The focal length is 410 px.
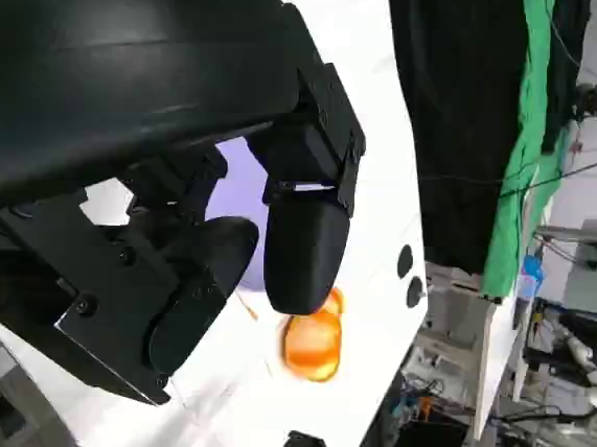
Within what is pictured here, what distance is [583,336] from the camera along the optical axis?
2196 mm

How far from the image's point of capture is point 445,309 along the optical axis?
6.768ft

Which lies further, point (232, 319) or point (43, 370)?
point (232, 319)

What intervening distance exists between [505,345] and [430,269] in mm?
541

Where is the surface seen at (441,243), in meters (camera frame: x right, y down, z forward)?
(0.352, 0.050, 1.009)

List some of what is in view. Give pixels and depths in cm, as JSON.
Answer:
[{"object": "plate", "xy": [239, 186], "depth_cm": 33.4}]

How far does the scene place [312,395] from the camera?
1.586ft

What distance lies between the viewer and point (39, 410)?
0.84 m

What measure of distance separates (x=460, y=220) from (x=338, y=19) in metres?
0.67

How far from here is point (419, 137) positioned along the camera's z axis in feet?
3.00

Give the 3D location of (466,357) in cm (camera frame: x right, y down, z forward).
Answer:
(57.6, 46.2, 140.3)

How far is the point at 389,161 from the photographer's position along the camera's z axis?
563 mm

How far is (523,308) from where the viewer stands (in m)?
1.46

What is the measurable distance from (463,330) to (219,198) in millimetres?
1971

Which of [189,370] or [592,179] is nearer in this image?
[189,370]

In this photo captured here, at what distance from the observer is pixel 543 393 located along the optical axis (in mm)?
2890

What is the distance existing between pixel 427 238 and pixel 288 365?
27.44 inches

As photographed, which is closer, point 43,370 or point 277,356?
point 43,370
